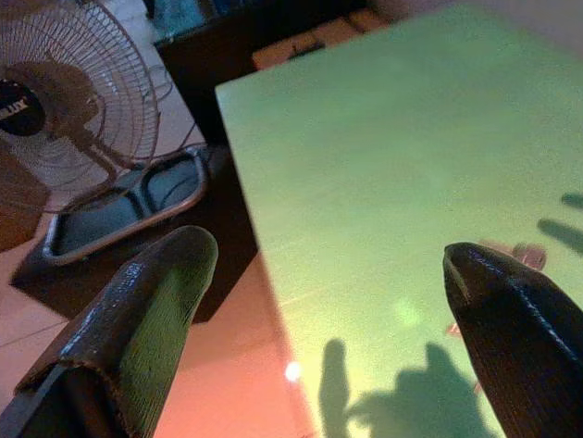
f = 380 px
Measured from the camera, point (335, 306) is 33 cm away.
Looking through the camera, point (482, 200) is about 36 cm away.
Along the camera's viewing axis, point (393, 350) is 29 cm out.
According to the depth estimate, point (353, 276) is 34 cm from the camera.
